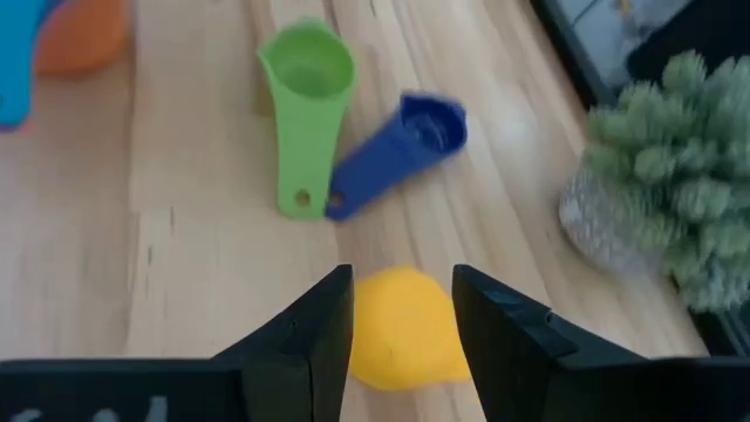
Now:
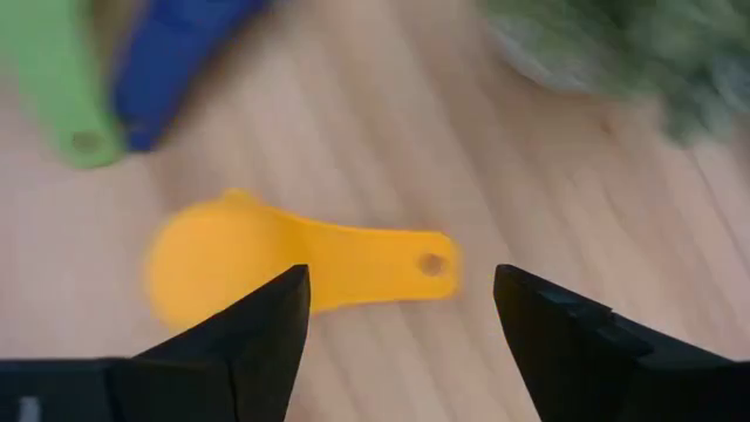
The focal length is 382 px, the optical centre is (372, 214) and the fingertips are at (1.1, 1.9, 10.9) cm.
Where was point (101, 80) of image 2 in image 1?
[331, 163]
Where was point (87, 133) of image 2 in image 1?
[306, 192]
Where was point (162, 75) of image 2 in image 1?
[373, 176]
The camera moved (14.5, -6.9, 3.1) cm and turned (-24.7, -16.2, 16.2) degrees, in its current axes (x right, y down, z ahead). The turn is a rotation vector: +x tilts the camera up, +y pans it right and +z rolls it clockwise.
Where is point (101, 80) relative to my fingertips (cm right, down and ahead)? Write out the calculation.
Match in image 1: (331, 163)
Lens distortion: small
Corrected for the turn = (331, 163) rotated by (24.7, 16.2, -16.2) degrees = (401, -27)
Shift in x = 401 - 101 = 300 px
Pixels from centre = 401 - 372 = 29 px
Depth = (focal length · move right - pixels from centre · move ahead) / shift = (382 · 14.5 - 29 · 3.1) / 300 = (5539 - 89.9) / 300 = 5449.1 / 300 = 18.2 cm
Right of the camera ≈ -13.1 cm
Down from the camera ≈ -6.5 cm
Offset = (right, down, depth) - fingertips = (-13.1, -6.5, 18.2) - (1.1, 1.9, 10.9) = (-14.2, -8.4, 7.3) cm
Would the fingertips close on that exact spot? no
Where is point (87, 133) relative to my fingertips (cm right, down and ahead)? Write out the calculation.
Match in image 1: (306, 192)
Lens distortion: small
Corrected for the turn = (306, 192) rotated by (24.7, 16.2, -16.2) degrees = (384, 20)
Shift in x = 384 - 87 = 297 px
Pixels from centre = 384 - 372 = 12 px
Depth = (focal length · move right - pixels from centre · move ahead) / shift = (382 · 14.5 - 12 · 3.1) / 297 = (5539 - 37.2) / 297 = 5501.8 / 297 = 18.5 cm
Right of the camera ≈ -14.0 cm
Down from the camera ≈ -4.0 cm
Offset = (right, down, depth) - fingertips = (-14.0, -4.0, 18.5) - (1.1, 1.9, 10.9) = (-15.1, -5.9, 7.6) cm
Would the fingertips close on that exact spot? no
